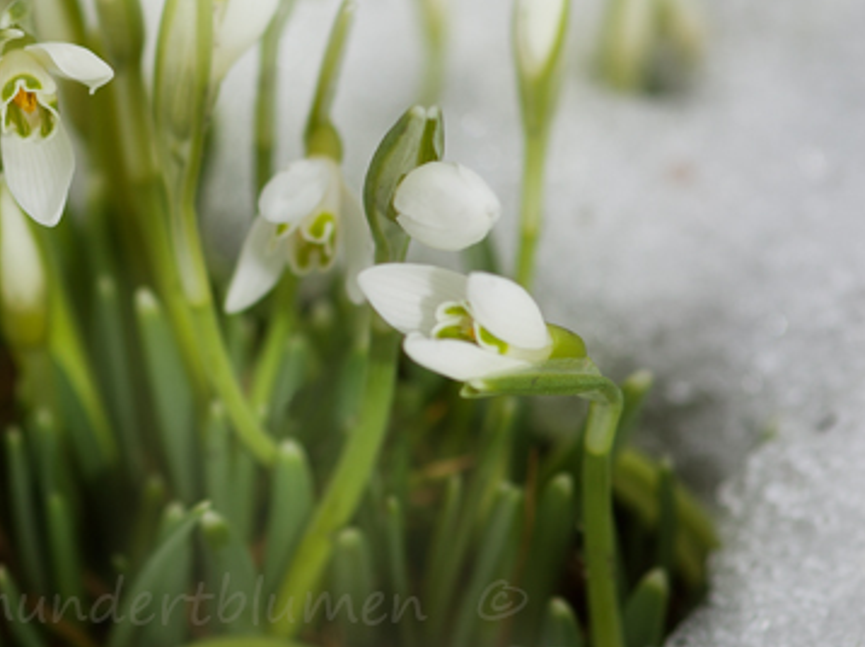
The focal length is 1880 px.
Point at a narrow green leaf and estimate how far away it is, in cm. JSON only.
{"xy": [170, 397], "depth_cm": 25.1}
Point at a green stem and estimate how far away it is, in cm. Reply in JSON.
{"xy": [341, 484], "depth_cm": 23.2}
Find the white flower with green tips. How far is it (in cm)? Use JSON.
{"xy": [460, 319], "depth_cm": 20.8}
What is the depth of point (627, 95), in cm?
32.4
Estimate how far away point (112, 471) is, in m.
0.263
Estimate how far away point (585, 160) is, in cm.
30.9
